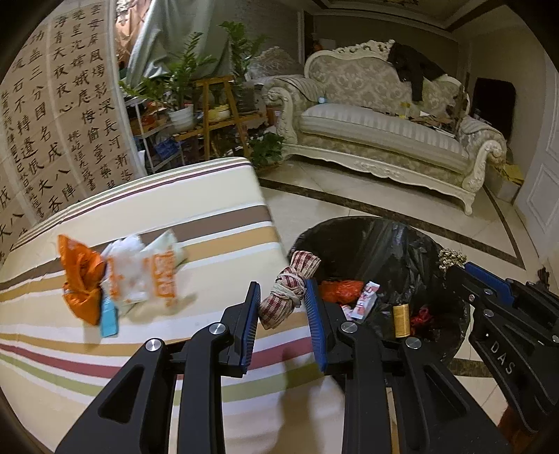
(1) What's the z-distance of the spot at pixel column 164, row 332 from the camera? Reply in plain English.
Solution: The range from the camera to the spot at pixel column 164, row 332 is 13.8 centimeters.
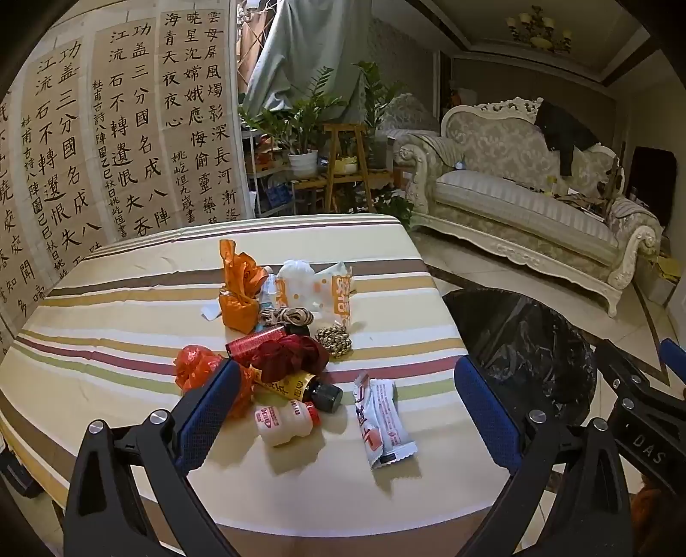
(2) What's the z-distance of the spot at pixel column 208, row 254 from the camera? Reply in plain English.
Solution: The range from the camera to the spot at pixel column 208, row 254 is 36.2 centimeters.
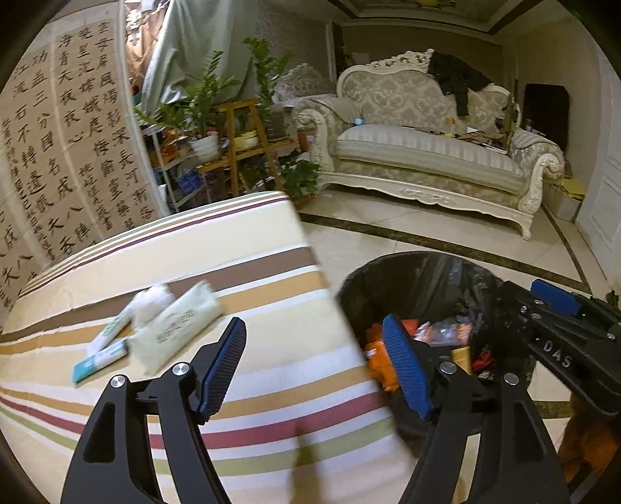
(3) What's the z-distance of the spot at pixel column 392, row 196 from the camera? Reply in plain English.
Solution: The range from the camera to the spot at pixel column 392, row 196 is 160.8 centimeters.
